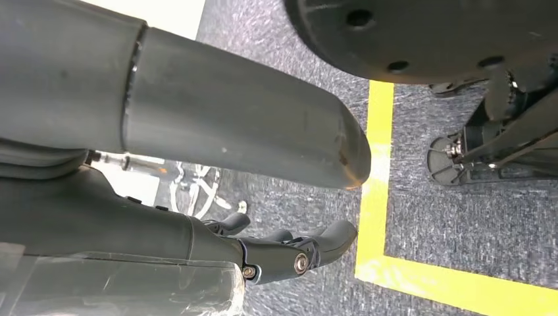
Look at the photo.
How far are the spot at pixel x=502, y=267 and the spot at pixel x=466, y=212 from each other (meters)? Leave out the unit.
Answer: 0.103
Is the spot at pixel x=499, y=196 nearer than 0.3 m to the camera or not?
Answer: No
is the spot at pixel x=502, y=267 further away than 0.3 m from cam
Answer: Yes
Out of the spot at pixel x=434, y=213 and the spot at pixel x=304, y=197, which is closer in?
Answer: spot at pixel x=434, y=213
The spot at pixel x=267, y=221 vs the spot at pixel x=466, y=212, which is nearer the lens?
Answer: spot at pixel x=466, y=212
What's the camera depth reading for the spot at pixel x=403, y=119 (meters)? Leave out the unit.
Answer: 0.660
